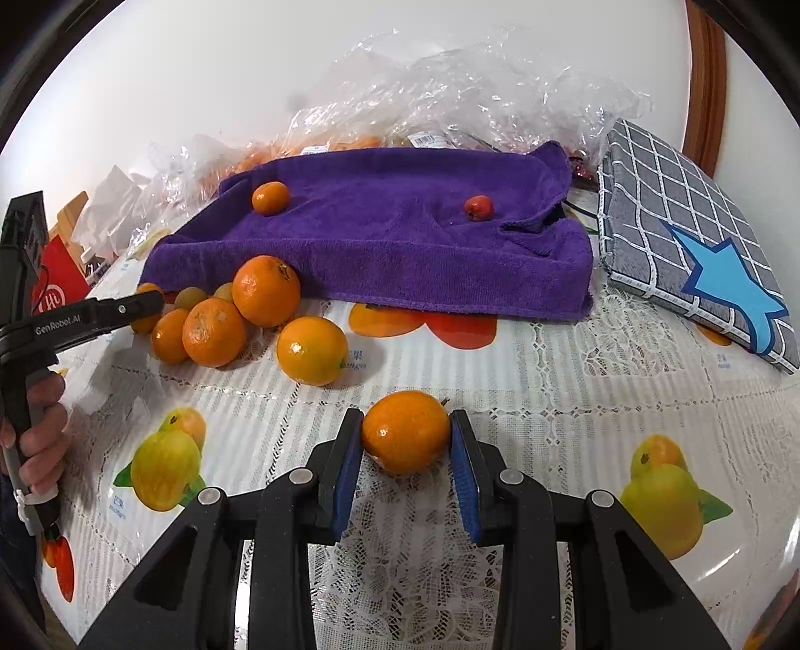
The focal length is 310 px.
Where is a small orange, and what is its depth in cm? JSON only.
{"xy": [406, 433], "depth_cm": 10.1}
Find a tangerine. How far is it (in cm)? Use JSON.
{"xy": [271, 197], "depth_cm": 26.2}
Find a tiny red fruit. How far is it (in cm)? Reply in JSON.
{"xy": [478, 207], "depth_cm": 21.6}
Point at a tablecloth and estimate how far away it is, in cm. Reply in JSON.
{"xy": [575, 400], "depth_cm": 12.9}
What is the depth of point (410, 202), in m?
0.257
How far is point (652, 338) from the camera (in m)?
0.145
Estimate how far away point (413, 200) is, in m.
0.259
